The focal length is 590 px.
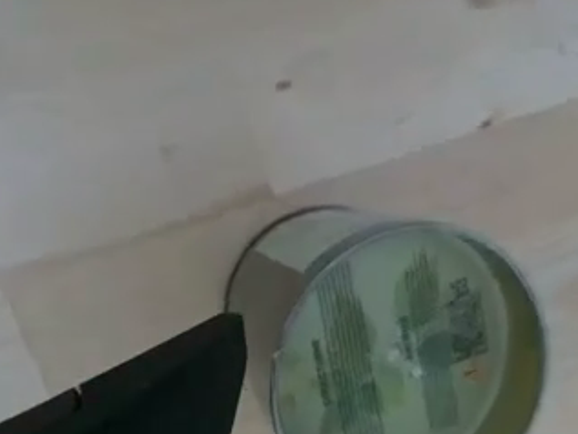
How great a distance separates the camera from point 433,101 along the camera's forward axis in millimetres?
232

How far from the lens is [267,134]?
0.723 feet

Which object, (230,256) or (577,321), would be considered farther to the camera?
(577,321)

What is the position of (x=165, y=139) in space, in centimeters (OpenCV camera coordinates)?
(-4.1, -2.7, 21.4)

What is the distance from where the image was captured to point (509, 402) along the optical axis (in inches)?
6.28

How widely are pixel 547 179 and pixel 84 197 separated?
0.601 ft

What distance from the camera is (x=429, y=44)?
230 mm

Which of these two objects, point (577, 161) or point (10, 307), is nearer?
point (10, 307)

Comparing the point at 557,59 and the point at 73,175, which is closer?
the point at 73,175

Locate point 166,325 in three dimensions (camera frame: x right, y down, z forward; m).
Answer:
(-0.042, 0.038, 0.219)

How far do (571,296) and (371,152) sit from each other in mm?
116

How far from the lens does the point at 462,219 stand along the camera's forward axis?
23.8cm

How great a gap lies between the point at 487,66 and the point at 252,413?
0.17 metres

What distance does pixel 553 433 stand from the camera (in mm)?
254

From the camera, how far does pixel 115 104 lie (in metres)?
0.21

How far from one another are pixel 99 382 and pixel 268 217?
0.14 m

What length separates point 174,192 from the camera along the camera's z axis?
0.22 meters
